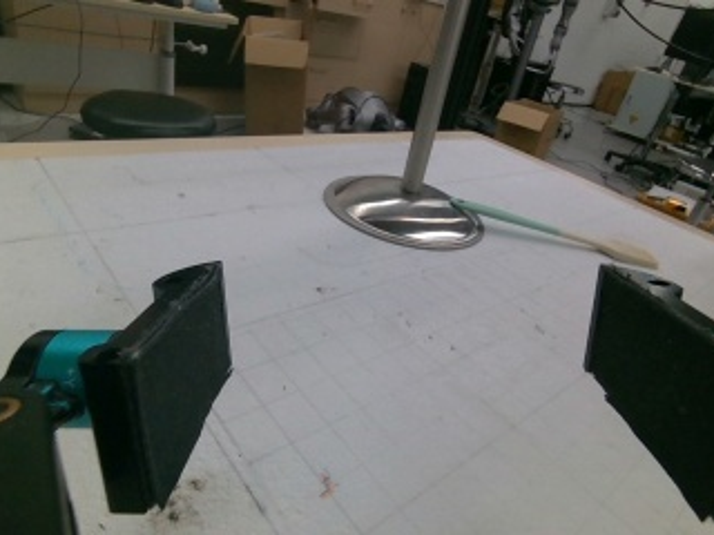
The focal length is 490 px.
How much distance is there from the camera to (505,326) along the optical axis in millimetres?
313

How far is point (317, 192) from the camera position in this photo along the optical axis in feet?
1.445

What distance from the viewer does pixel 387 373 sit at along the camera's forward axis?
0.253m

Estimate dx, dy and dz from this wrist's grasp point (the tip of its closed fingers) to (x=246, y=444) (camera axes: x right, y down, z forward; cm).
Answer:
(-5.6, 6.6, 8.7)

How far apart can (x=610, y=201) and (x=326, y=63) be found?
255.4 centimetres

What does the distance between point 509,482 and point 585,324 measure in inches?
6.49

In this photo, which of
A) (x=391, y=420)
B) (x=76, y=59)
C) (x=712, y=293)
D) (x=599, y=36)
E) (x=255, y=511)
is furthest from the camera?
(x=599, y=36)

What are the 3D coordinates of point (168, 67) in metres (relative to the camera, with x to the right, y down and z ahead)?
(-0.720, -0.764, 1.850)

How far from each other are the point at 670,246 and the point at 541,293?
0.246 metres

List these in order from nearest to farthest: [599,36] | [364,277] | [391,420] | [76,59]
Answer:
[391,420] → [364,277] → [76,59] → [599,36]

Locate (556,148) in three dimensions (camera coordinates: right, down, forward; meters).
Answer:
(1.388, -0.830, 3.343)

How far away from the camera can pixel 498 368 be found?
0.900ft

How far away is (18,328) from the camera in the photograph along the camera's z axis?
230 millimetres

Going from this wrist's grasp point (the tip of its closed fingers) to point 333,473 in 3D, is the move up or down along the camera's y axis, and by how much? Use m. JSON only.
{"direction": "down", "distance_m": 0.076}

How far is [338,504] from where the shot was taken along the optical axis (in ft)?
0.606

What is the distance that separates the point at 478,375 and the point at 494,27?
371.7 cm

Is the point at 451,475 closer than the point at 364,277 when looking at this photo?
Yes

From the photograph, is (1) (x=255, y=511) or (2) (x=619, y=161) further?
(2) (x=619, y=161)

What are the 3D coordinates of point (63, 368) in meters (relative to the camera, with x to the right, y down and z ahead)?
(-0.045, 0.015, 0.074)

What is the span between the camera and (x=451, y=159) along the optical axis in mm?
623

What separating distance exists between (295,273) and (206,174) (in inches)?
6.52

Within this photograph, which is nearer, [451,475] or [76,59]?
[451,475]

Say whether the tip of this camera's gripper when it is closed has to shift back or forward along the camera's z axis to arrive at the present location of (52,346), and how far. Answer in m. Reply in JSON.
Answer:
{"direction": "back", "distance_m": 0.038}

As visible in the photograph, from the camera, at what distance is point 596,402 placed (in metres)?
0.265

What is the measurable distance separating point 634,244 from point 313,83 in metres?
2.643

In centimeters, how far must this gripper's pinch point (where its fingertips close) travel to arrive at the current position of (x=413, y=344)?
17.0

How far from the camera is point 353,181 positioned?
1.527 feet
